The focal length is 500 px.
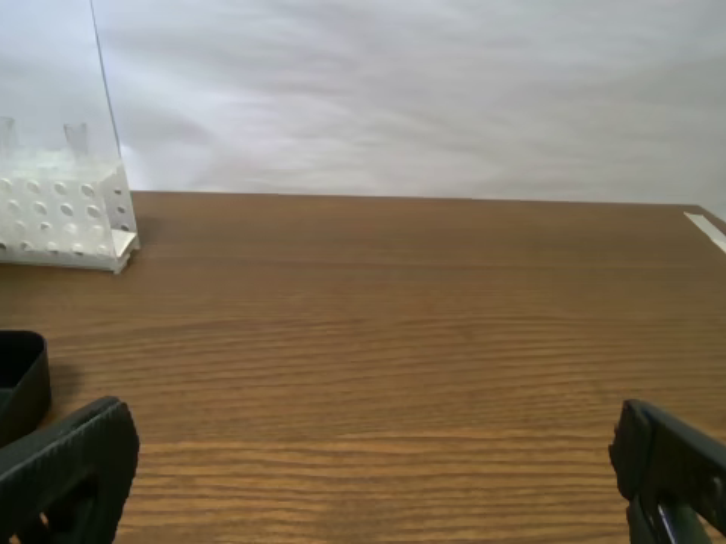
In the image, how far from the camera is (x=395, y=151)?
606mm

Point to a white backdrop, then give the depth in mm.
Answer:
[419,91], 570 mm

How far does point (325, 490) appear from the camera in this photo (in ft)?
0.91

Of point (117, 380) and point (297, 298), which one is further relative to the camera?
point (297, 298)

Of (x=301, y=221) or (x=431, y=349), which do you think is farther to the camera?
(x=301, y=221)

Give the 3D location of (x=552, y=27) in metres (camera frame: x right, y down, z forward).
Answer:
(0.212, -0.273, 0.546)

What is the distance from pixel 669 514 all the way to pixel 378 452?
0.779 ft

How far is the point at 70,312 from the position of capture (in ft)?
1.30

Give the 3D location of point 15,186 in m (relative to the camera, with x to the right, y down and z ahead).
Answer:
(-0.284, -0.070, 0.409)

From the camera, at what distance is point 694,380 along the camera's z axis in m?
0.37

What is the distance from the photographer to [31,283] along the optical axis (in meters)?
0.43

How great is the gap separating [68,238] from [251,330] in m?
0.19

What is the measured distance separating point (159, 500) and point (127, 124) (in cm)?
44.1

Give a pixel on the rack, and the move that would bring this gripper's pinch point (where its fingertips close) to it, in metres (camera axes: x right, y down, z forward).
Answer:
(14, 212), offset (-0.297, -0.080, 0.324)

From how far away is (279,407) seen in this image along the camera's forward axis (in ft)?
1.07

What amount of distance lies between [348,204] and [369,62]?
6.39 inches

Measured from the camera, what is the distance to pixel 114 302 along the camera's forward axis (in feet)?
1.35

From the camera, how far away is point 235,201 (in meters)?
0.59
